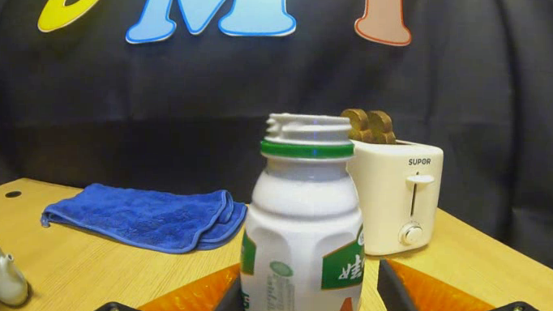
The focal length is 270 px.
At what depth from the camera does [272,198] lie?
0.317 ft

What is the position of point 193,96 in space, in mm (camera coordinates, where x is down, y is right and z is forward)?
(-126, -163, 470)

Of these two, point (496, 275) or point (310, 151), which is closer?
point (310, 151)

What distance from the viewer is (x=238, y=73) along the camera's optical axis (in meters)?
0.465

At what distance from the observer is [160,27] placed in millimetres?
429

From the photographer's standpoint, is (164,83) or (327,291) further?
(164,83)

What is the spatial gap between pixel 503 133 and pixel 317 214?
618mm

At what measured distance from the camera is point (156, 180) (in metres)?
0.510

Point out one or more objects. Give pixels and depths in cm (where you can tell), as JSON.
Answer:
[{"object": "wooden table", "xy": [119, 279], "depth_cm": 23.1}, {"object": "white water bottle", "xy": [302, 262]}, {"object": "folded blue towel", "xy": [143, 218], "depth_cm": 34.3}, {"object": "white toaster", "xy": [400, 197], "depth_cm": 27.8}]

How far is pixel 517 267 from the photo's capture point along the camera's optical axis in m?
0.204

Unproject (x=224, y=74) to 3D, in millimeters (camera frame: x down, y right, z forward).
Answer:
(-172, -104, 463)

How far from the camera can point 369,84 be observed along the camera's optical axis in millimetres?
491

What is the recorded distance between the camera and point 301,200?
9.3 centimetres

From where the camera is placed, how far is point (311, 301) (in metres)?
0.090

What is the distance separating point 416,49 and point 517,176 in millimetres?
427

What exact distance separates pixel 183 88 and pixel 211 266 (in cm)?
36.0

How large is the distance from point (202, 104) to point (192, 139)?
0.079 meters

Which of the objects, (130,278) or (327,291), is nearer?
(327,291)
